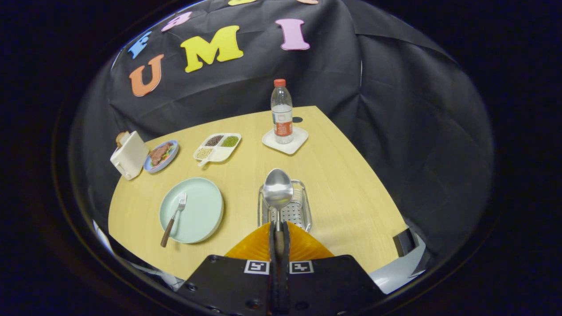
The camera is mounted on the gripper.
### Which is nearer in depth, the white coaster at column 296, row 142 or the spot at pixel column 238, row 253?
The nearer to the camera, of the white coaster at column 296, row 142 and the spot at pixel column 238, row 253, is the spot at pixel column 238, row 253.

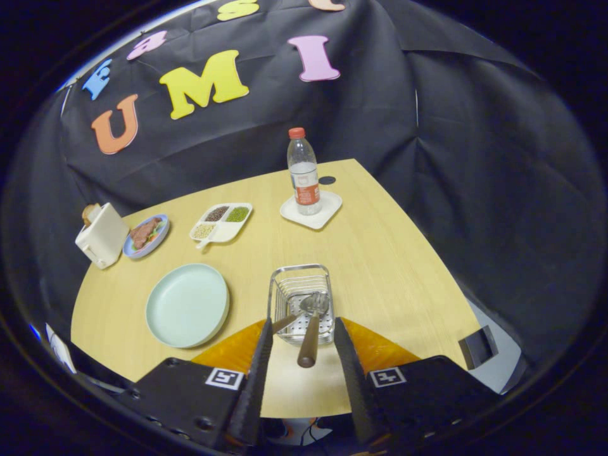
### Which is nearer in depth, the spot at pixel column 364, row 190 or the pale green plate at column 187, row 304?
The nearer to the camera, of the spot at pixel column 364, row 190 and the pale green plate at column 187, row 304, is the pale green plate at column 187, row 304.

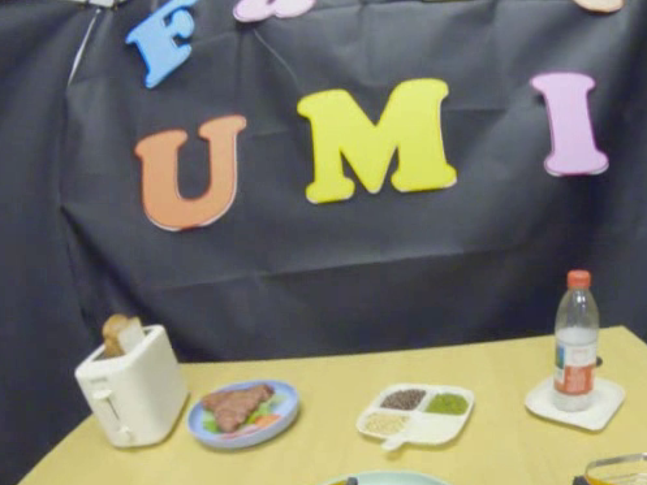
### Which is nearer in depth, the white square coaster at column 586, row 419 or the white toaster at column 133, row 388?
The nearer to the camera, of the white square coaster at column 586, row 419 and the white toaster at column 133, row 388, is the white square coaster.

